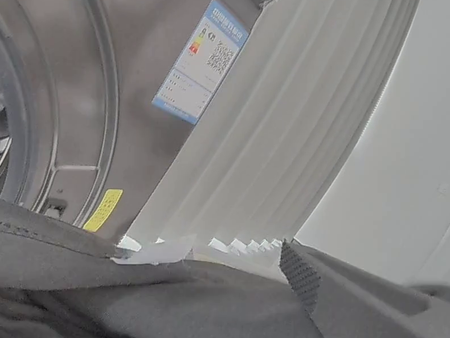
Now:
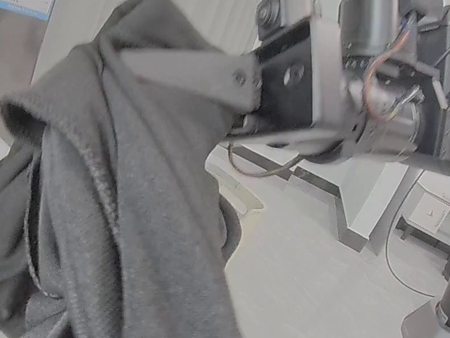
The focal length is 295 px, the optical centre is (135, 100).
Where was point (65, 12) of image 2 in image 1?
hidden
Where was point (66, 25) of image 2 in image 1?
hidden
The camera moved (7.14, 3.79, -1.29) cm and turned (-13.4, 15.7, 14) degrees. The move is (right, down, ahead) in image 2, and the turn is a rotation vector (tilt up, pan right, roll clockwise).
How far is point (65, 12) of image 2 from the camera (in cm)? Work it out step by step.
Match in image 1: hidden, so can't triangulate
Depth by eye ≈ 88.9 cm
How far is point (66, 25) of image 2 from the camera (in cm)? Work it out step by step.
Match in image 1: hidden, so can't triangulate
Depth by eye ≈ 90.1 cm
